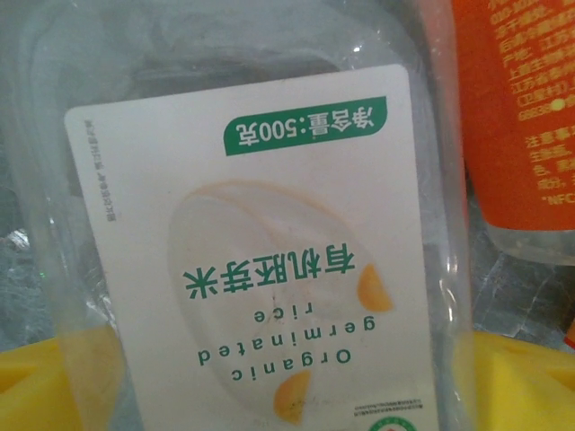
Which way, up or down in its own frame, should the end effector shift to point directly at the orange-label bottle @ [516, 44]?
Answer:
up
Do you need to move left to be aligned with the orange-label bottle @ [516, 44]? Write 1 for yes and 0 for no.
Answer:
0
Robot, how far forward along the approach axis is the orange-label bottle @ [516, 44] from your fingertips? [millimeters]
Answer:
7 millimeters
